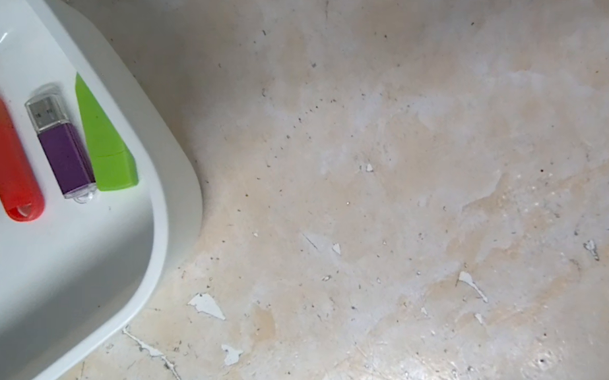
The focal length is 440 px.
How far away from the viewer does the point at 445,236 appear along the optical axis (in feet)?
0.744

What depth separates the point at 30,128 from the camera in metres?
0.254

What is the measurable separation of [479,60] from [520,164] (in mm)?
53

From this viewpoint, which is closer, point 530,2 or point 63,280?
point 530,2

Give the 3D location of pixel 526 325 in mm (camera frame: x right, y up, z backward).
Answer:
(120, -68, -223)

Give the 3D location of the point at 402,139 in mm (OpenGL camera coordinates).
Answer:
(52, 24, -228)

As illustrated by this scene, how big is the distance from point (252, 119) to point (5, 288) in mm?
165

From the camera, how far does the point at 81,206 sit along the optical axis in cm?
25.2

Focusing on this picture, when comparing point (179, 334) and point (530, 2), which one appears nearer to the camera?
point (530, 2)

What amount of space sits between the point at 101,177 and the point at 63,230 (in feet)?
0.132

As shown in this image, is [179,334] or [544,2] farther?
[179,334]

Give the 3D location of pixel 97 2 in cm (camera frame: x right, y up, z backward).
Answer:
(-10.3, 8.7, -24.8)

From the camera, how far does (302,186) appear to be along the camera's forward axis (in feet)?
0.777

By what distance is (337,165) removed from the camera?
9.19 inches

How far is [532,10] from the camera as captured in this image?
21.5 cm

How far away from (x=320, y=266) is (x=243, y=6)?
5.10 inches

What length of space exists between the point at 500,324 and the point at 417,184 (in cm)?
8.4

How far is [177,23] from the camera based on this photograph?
24.2 centimetres

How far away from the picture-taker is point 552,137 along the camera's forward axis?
21.6 centimetres

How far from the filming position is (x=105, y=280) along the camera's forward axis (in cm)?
25.3

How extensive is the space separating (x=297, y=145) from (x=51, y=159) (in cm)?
12.6
